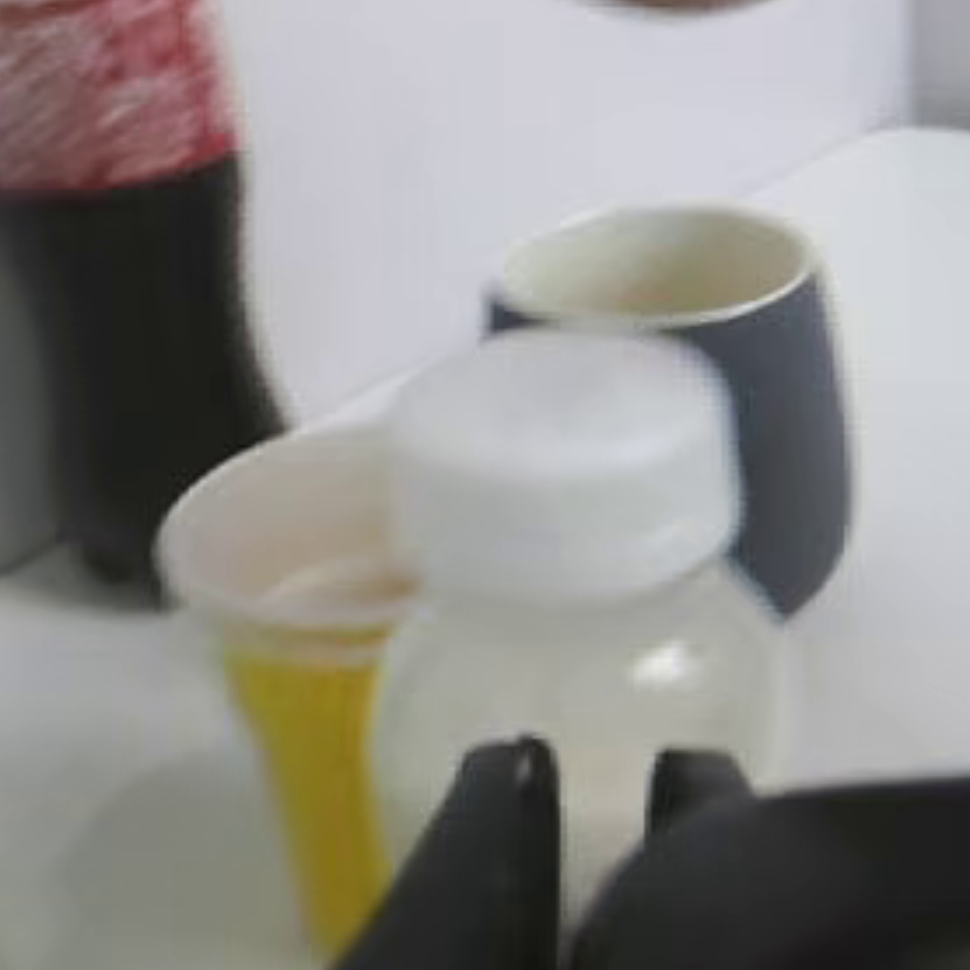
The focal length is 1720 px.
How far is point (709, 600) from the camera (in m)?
0.20
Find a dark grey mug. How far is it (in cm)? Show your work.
Position in the image: (737, 257)
Opposite edges: (587, 222), (852, 483)
Size in the image = sqrt((852 - 587)^2 + (483 - 222)^2) = 372 px
Actual size ≈ 9.1 cm
Distance = focal length * actual size / size in the image = 1720 * 9.1 / 372 = 42.1 cm
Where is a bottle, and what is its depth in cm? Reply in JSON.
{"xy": [75, 12], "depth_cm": 36.8}
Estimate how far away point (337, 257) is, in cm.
51.9
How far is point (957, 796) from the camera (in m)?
0.08
